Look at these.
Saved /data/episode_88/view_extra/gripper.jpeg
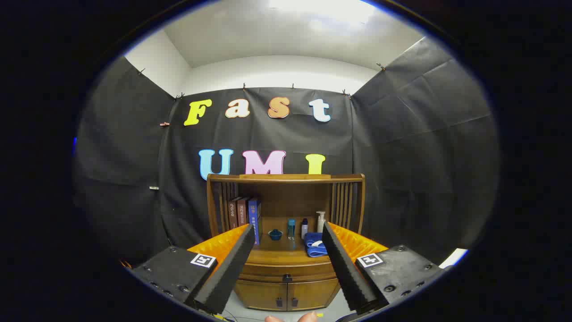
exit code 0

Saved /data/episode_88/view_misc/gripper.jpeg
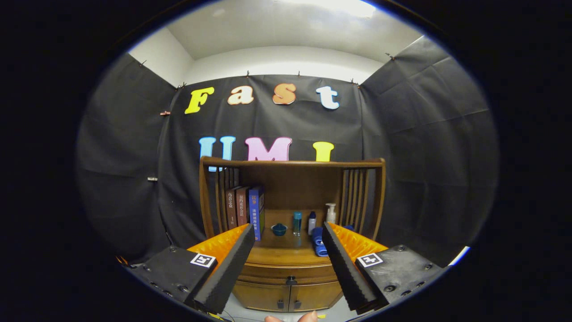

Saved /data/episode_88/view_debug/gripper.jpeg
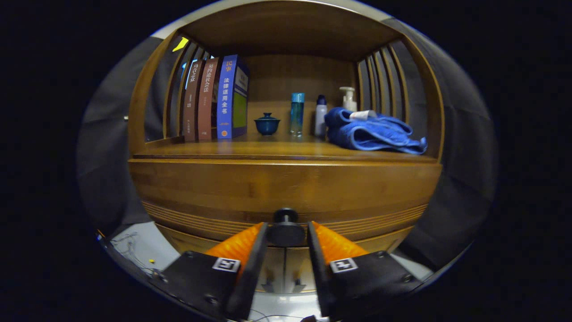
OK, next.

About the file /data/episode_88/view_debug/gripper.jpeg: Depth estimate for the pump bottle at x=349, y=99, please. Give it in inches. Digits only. 14.1
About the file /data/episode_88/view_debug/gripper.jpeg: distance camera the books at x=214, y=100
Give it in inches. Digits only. 11.1
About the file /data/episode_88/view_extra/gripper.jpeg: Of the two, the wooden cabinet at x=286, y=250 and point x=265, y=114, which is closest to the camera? wooden cabinet at x=286, y=250
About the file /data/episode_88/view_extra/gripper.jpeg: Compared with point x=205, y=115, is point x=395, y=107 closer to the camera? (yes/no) Yes.
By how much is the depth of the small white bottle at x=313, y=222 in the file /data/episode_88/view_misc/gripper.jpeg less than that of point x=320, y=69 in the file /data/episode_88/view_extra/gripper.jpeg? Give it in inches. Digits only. 37.5
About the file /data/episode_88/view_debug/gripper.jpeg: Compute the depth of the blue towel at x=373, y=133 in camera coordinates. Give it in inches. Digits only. 7.1
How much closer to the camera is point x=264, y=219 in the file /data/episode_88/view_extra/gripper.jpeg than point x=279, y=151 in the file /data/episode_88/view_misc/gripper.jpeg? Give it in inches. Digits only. 10.6
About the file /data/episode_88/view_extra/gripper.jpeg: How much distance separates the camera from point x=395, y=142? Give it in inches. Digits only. 32.0
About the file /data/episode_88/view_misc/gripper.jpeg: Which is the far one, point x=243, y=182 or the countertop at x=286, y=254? point x=243, y=182
